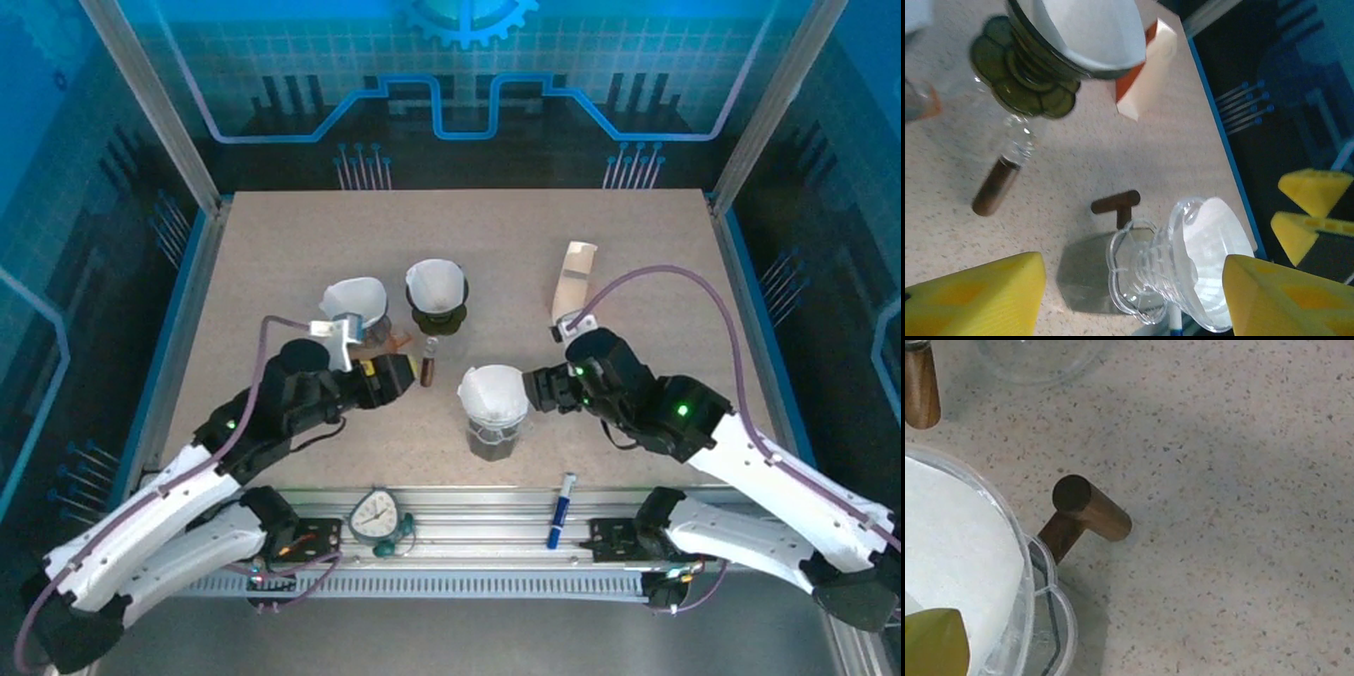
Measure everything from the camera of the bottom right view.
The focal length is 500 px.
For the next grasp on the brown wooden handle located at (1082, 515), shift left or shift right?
left

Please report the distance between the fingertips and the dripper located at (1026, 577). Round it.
about 6 centimeters

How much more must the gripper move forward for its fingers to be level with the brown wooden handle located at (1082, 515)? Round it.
about 12 centimeters

